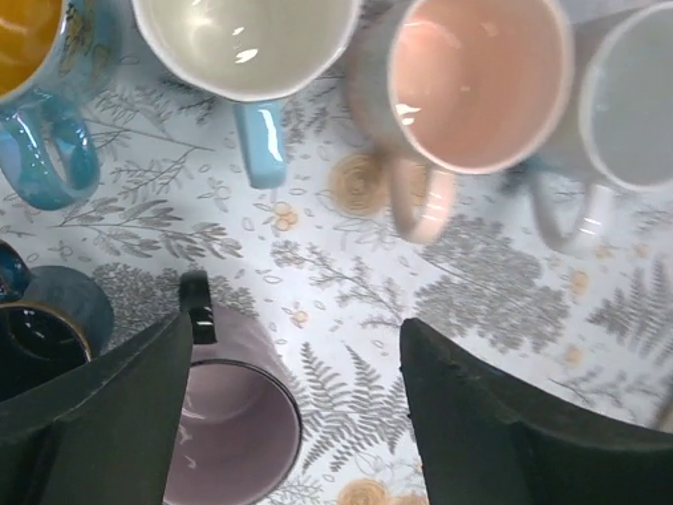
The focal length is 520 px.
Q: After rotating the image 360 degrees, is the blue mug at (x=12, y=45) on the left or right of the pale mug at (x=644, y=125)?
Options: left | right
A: left
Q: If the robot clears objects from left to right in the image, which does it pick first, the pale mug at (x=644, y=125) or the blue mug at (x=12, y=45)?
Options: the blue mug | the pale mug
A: the blue mug
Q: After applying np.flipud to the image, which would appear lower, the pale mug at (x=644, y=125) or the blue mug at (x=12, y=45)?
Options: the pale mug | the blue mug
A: the blue mug
